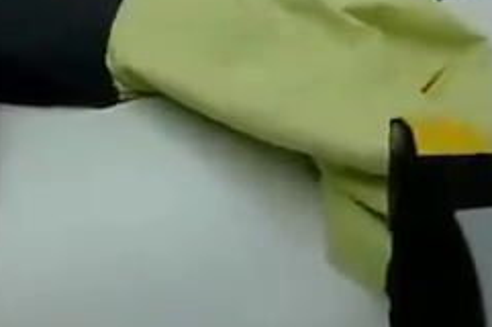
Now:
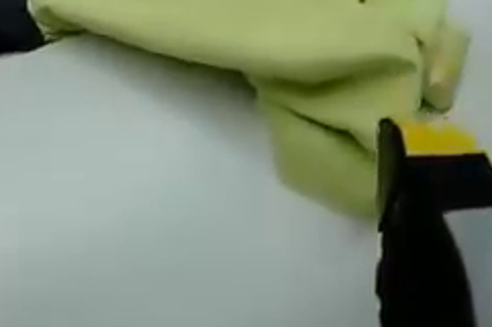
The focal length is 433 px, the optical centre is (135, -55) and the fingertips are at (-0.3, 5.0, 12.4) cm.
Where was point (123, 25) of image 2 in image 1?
[197, 92]
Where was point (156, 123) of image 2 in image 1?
[220, 197]
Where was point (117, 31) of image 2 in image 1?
[191, 98]
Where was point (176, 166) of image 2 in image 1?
[231, 241]
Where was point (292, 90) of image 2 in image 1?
[358, 180]
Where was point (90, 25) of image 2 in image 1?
[166, 88]
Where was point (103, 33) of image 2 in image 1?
[177, 99]
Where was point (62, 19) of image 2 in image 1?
[138, 78]
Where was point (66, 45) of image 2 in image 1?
[140, 107]
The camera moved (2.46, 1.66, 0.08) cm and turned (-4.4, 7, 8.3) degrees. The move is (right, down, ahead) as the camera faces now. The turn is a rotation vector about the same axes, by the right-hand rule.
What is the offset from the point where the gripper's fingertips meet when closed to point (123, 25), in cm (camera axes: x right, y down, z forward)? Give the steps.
Match in image 1: (197, 92)
Lens distortion: too large to triangulate
Depth ≈ 23.6 cm
Right of the camera = (x − centre x) × depth ÷ focal length = (123 − 135) × 23.6 ÷ 433 = -0.7 cm
Down from the camera = (y − centre y) × depth ÷ focal length = (25 − (-55)) × 23.6 ÷ 433 = 4.4 cm
From the fingertips = (right, down, depth) − fingertips = (-0.7, 4.4, 23.6) − (-0.3, 5.0, 12.4) = (-0.4, -0.6, 11.2) cm
Would the fingertips close on that exact spot? no
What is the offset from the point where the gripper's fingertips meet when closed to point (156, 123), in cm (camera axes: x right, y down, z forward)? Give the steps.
Match in image 1: (220, 197)
Lens distortion: too large to triangulate
Depth ≈ 19.9 cm
Right of the camera ≈ 1.0 cm
Down from the camera ≈ 8.7 cm
From the fingertips = (right, down, depth) − fingertips = (1.0, 8.7, 19.9) − (-0.3, 5.0, 12.4) = (1.3, 3.7, 7.5) cm
Would the fingertips close on that exact spot? no
